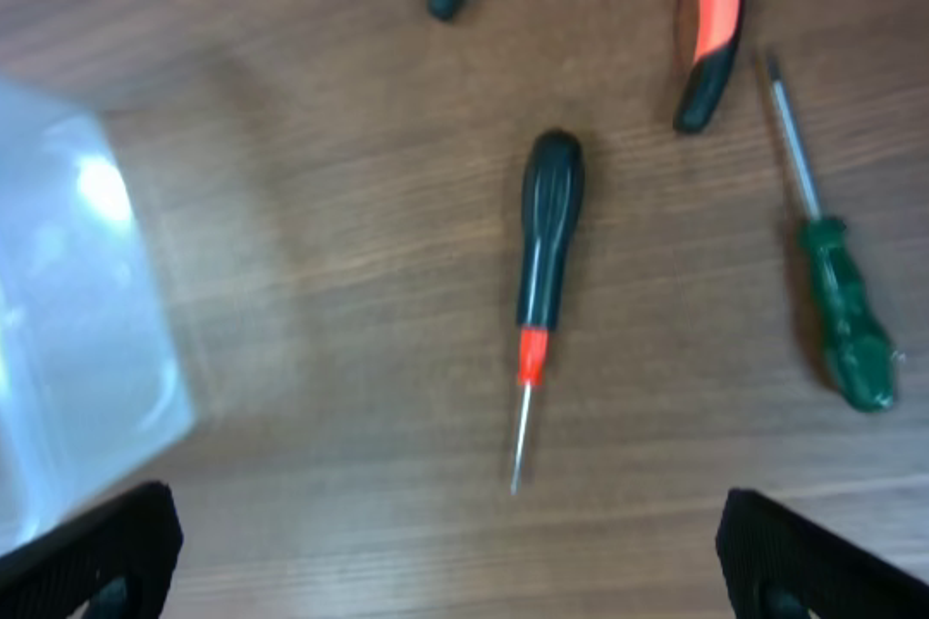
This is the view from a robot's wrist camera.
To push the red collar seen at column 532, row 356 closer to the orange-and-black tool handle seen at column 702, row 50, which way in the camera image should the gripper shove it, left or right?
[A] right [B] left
[A]
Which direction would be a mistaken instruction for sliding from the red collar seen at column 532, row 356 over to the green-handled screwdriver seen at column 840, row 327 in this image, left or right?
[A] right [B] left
[B]
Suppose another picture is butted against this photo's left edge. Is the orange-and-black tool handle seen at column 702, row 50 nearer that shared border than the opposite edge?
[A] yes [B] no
[B]
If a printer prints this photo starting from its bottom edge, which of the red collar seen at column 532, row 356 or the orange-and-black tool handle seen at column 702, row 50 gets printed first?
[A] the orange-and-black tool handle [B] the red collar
[B]
